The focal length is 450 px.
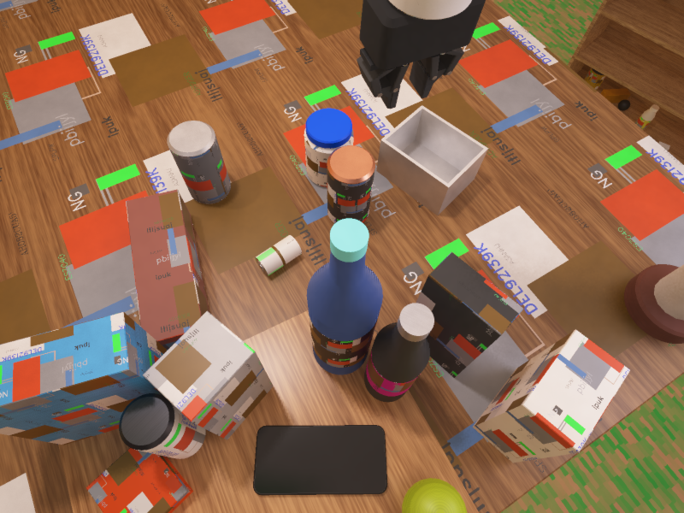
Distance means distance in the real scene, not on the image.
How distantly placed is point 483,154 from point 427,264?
0.19 meters

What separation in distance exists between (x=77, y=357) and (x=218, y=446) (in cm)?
22.3

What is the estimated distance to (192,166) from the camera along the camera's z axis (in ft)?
2.06

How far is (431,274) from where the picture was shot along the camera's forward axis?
460mm

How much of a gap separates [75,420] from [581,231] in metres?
0.73

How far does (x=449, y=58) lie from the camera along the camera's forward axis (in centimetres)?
38.4

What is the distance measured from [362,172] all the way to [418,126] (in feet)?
0.70

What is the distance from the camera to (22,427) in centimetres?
44.2

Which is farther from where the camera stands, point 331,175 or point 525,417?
point 331,175

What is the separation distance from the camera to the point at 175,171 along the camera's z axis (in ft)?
2.44

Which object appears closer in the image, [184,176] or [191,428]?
[191,428]

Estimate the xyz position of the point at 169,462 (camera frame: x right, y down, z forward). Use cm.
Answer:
(-20.4, 24.5, 53.2)

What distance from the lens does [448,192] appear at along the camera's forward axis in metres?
0.67

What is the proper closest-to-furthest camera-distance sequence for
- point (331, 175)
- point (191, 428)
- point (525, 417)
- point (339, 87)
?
point (525, 417)
point (191, 428)
point (331, 175)
point (339, 87)

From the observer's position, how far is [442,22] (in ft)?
1.06

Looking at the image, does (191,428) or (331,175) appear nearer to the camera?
(191,428)

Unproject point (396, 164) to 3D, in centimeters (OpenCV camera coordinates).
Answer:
(8.5, -14.4, 70.3)

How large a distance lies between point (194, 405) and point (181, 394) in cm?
1.7

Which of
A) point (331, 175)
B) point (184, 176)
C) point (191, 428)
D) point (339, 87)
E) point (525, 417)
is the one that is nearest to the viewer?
point (525, 417)

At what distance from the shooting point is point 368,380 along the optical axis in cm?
55.3

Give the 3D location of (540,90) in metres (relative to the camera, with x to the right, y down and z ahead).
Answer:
(0.380, -0.318, 0.855)

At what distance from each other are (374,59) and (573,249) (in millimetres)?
504

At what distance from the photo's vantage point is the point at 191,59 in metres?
0.87
